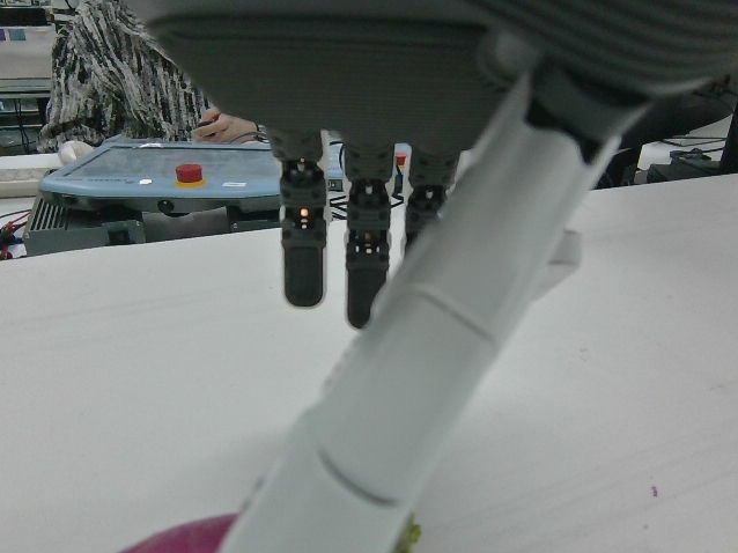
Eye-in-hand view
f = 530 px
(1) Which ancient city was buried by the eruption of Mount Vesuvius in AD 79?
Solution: Pompeii
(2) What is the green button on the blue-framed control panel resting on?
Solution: The button is red, on a yellow base.
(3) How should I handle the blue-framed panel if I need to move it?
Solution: Lift it by its frame with both hands, keeping clear of the button and minding any cables.
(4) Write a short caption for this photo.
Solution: Robot hand above a white table
(5) Is the surface at (569, 315) nearer to the camera than the seated person near (108, 68), or the other way round?
Solution: the surface at (569, 315)
